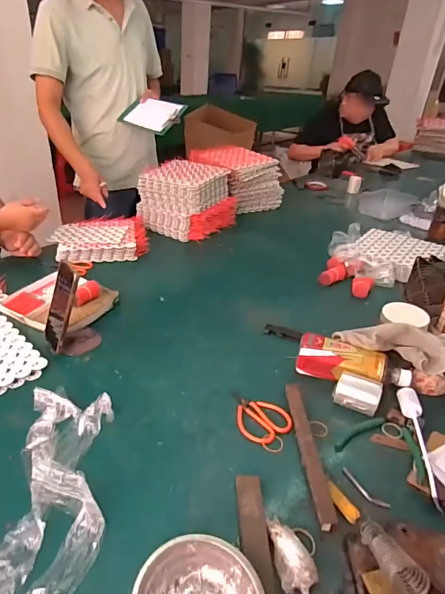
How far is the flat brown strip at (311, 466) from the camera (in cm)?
57.2
